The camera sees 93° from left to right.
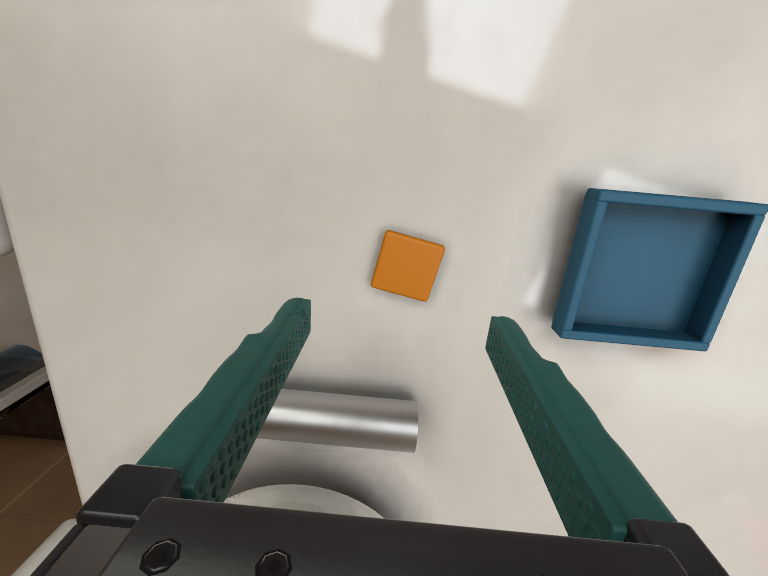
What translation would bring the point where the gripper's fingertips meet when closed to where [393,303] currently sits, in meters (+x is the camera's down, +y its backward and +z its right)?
(-0.003, -0.146, 0.001)

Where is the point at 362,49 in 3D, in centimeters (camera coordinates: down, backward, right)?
(-16.4, -25.1, -1.5)

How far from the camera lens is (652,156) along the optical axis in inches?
10.52

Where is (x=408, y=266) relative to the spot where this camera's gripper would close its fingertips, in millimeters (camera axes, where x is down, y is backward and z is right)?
(-34, -127, 13)

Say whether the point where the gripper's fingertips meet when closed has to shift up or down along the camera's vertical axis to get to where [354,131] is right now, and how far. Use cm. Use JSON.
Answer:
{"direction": "up", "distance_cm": 13.2}

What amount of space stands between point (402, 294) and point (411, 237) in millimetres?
48

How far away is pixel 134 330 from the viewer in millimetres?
332

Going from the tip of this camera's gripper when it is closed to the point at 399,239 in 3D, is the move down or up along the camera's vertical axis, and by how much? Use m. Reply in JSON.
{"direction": "up", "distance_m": 0.055}

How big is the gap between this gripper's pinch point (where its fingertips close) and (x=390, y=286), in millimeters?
134

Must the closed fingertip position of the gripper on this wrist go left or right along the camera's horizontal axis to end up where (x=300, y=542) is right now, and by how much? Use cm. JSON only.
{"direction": "left", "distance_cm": 1.9}

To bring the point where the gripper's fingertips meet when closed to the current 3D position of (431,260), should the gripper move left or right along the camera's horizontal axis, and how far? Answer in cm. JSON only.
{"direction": "right", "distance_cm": 3.1}

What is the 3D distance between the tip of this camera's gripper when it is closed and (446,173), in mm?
156

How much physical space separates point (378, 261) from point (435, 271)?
0.05 m

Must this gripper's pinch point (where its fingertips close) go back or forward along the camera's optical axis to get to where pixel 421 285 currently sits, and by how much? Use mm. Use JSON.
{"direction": "forward", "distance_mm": 132}

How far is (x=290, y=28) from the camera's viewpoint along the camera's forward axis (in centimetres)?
24.9

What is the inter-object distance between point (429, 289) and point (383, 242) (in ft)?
0.18

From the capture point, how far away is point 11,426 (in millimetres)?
1341

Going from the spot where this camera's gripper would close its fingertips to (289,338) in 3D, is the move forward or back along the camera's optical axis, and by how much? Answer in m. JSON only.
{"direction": "back", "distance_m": 0.035}

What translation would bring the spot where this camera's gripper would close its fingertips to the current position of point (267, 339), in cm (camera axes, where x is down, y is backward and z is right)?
(0.1, 4.2, -4.7)

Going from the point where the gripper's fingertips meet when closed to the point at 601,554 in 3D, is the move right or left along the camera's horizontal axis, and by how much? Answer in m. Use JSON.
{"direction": "right", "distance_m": 0.025}
